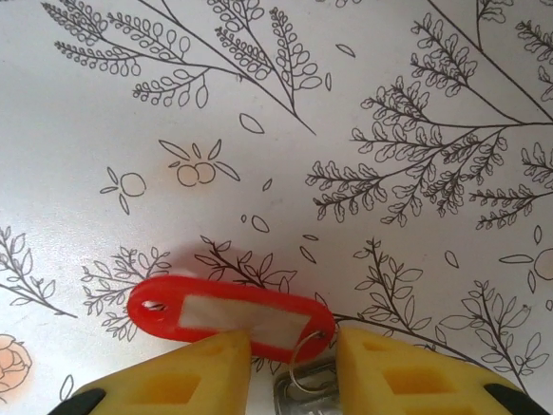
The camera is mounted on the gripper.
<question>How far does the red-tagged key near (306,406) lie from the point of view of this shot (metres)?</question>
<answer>0.10 m.</answer>
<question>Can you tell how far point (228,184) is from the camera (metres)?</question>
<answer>0.09 m.</answer>
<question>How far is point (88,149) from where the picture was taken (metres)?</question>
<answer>0.08 m.</answer>
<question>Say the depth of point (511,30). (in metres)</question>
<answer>0.08 m.</answer>
